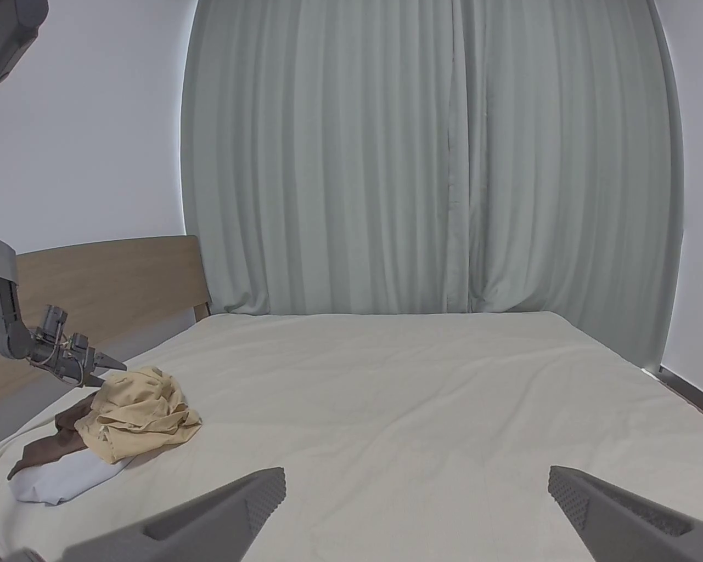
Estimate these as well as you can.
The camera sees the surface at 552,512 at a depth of 0.25m.
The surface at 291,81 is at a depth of 1.40m.
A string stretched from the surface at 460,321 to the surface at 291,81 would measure 1.51m.
